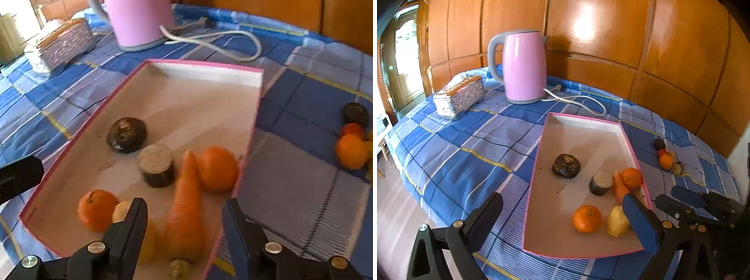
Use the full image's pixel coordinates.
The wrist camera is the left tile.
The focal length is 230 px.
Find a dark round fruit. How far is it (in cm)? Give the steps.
Position in the image: (127, 135)
Edges: (120, 153), (134, 117)
Apparent span = sqrt((134 - 120)**2 + (153 - 117)**2) = 39 px
True span ~ 4.4 cm
Distance = focal length * true span / apparent span = 230 * 4.4 / 39 = 25.9 cm
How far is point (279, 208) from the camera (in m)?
0.19
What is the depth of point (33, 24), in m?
2.63
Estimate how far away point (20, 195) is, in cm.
24.3
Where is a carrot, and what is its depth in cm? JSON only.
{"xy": [185, 218], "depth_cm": 17.1}
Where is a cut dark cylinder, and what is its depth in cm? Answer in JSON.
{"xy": [156, 165], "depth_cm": 21.1}
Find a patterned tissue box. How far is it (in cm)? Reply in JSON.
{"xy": [66, 40], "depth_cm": 48.6}
